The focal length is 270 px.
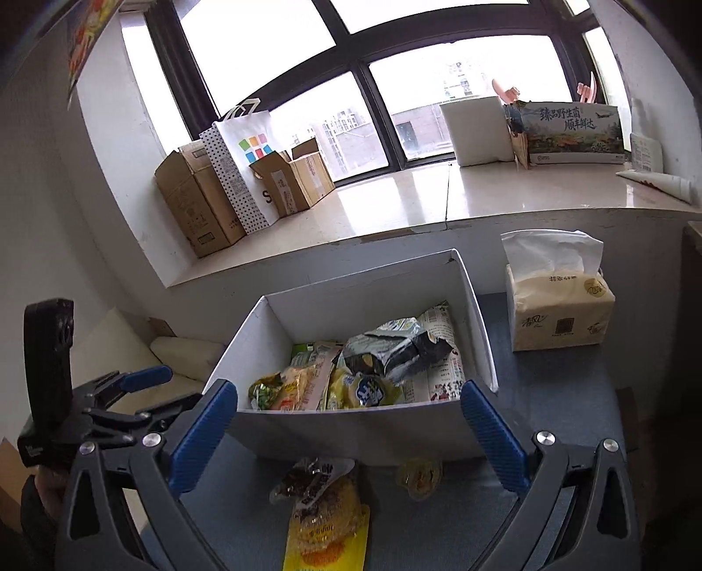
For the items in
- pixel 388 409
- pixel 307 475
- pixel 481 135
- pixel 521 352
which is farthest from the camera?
pixel 481 135

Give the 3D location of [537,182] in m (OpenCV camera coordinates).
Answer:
(0.352, -0.222, 0.368)

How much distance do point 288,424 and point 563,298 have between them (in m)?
0.307

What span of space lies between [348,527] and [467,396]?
0.179m

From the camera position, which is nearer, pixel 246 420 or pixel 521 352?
pixel 246 420

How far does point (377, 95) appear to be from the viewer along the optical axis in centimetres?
68.0

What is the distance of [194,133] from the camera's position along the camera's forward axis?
0.896m

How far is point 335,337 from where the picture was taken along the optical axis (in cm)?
41.9

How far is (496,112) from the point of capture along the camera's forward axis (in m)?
0.457

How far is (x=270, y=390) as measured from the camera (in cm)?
31.4

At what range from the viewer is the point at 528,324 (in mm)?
252

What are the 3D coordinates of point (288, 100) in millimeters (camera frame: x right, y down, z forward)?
(-216, -760, 785)

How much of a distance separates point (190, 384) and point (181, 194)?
2.471 ft

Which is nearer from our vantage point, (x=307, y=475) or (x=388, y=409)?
(x=388, y=409)

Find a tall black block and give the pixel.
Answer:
(47, 356)

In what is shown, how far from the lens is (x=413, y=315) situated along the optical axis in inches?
14.26

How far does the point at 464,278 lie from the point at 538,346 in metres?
0.130

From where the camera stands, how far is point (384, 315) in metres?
0.374
